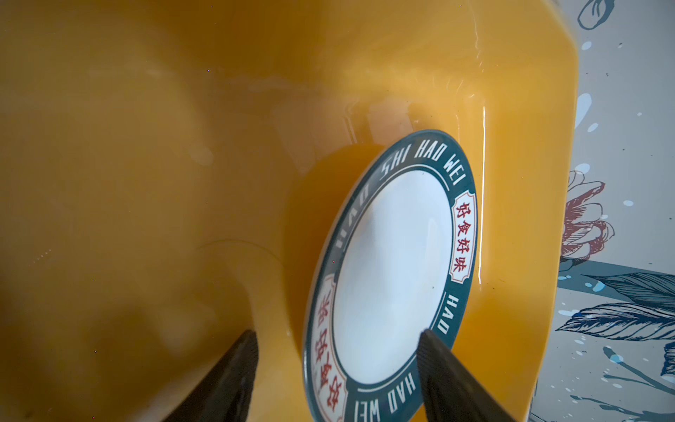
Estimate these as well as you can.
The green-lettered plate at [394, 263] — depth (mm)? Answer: I'd say 147 millimetres.
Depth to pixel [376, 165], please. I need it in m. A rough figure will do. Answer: Close to 0.10 metres.
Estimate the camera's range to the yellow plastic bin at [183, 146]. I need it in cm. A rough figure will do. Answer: 8 centimetres from the camera.
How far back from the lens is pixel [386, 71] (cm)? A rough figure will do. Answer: About 13 centimetres.
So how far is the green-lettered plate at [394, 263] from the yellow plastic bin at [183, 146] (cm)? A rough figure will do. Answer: Close to 12 centimetres.
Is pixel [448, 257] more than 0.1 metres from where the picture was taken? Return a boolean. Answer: true
